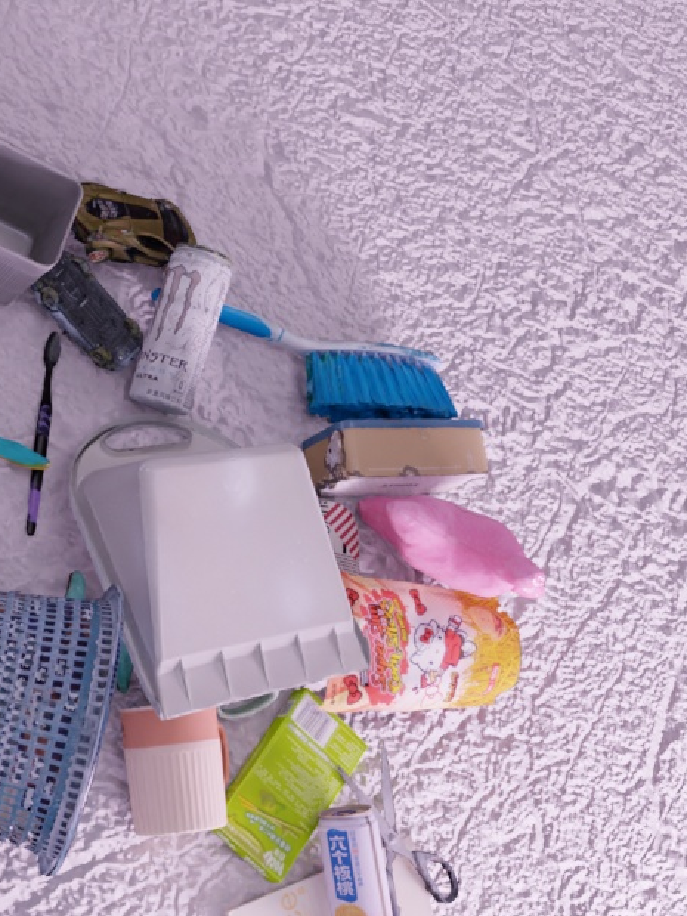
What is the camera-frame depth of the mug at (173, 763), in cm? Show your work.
Edges: (148, 707), (148, 836)
True size across the view ≈ 11.0 cm
Size in the image = 836 - 707 = 129 px
Focal length ≈ 1360 px
Depth = focal length × true size / size in the image = 1360 × 11.0 / 129 = 116.0 cm
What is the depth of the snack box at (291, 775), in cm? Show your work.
Edges: (336, 714), (239, 856)
True size across the view ≈ 15.4 cm
Size in the image = √((336 - 239)² + (856 - 714)²) = 172 px
Depth = focal length × true size / size in the image = 1360 × 15.4 / 172 = 121.8 cm
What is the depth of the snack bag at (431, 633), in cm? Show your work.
Edges: (327, 680), (517, 680)
True size across the view ≈ 17.7 cm
Size in the image = 517 - 327 = 190 px
Depth = focal length × true size / size in the image = 1360 × 17.7 / 190 = 126.7 cm
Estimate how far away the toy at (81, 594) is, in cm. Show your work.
Edges: (68, 574), (129, 687)
True size across the view ≈ 11.0 cm
Size in the image = √((129 - 68)² + (687 - 574)²) = 128 px
Depth = focal length × true size / size in the image = 1360 × 11.0 / 128 = 116.9 cm
